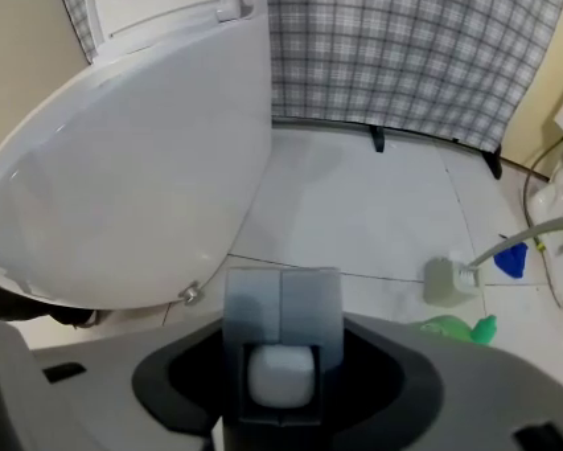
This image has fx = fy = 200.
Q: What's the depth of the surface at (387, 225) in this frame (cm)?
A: It's about 51.8 centimeters away.
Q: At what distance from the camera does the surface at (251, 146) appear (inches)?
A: About 16.6 inches.
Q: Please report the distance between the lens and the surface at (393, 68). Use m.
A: The camera is 0.458 meters from the surface at (393, 68).
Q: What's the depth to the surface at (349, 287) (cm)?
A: I'd estimate 45.0 centimeters.
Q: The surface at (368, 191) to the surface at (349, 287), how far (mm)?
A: Looks like 300 millimeters.
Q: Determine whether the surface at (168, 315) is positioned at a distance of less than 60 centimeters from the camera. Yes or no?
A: Yes
